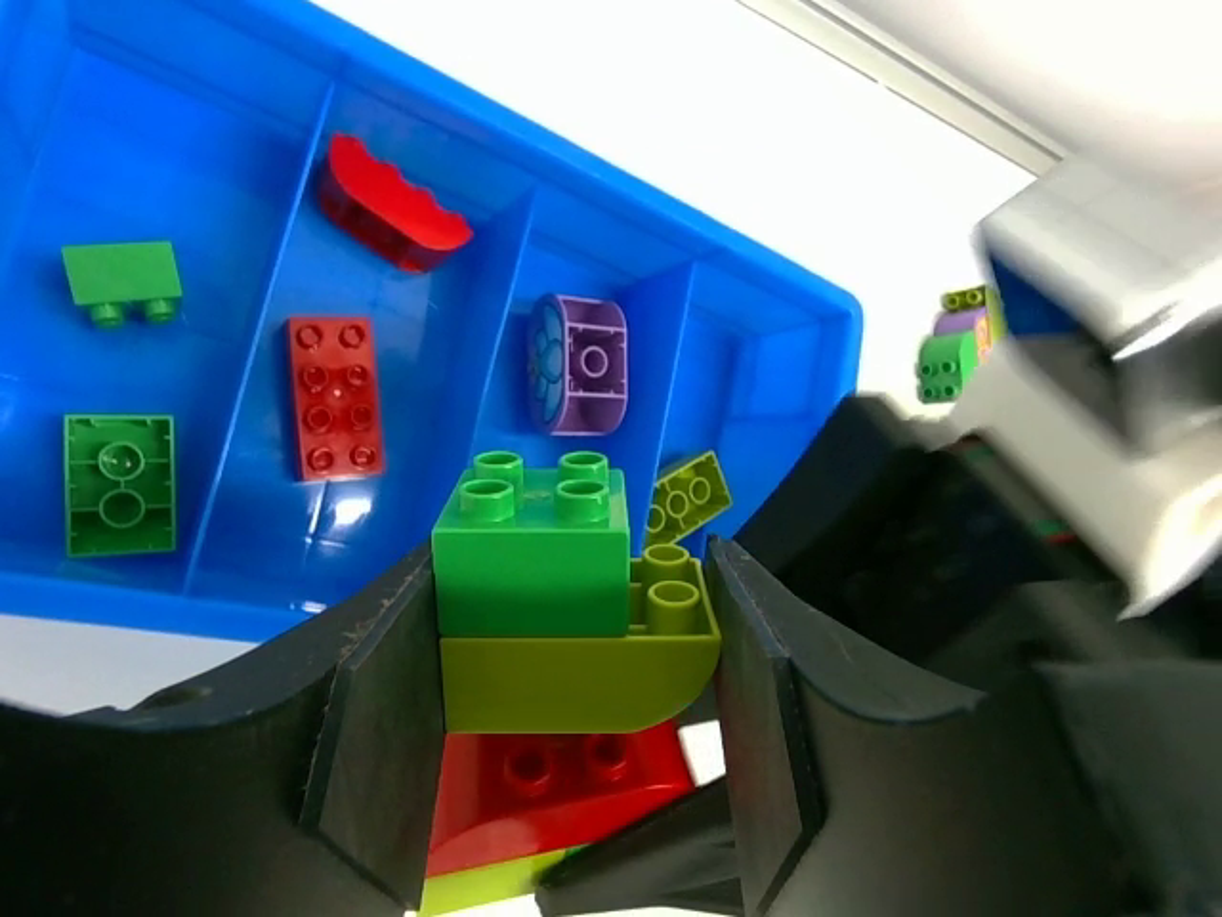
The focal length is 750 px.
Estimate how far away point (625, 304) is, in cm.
37.6
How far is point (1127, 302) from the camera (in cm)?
11.4
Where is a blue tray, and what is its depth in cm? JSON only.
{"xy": [167, 119], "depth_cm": 28.1}
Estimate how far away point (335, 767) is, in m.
0.08
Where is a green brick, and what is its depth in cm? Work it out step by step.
Location: (527, 539)
Endpoints: (432, 545), (629, 545)
Span in the image = 629 − 432 = 197 px
Physical span ≈ 3.2 cm
Distance from the camera = focal length × physical span ÷ span in the image = 750 × 3.2 ÷ 197 = 12.2 cm
